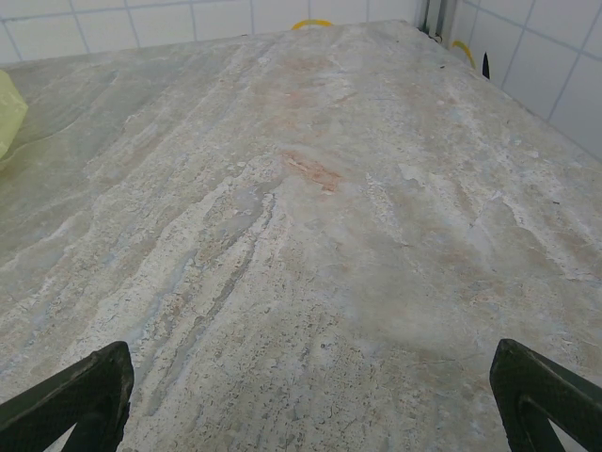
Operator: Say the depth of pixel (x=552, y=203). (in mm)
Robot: Approximately 208 mm
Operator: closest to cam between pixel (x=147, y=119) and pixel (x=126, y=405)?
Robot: Pixel (x=126, y=405)
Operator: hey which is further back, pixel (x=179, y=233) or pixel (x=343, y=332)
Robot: Pixel (x=179, y=233)
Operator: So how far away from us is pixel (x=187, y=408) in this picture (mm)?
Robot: Approximately 137 mm
